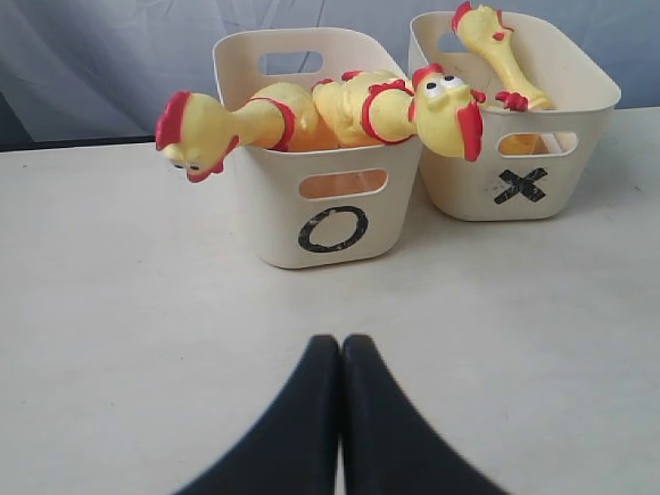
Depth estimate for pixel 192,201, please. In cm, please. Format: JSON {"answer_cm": 61.2}
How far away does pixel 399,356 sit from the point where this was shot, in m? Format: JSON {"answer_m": 0.476}
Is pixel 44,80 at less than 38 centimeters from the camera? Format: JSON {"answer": false}
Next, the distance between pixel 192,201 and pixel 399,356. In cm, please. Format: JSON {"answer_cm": 28.6}
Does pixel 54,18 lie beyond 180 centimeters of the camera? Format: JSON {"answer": false}
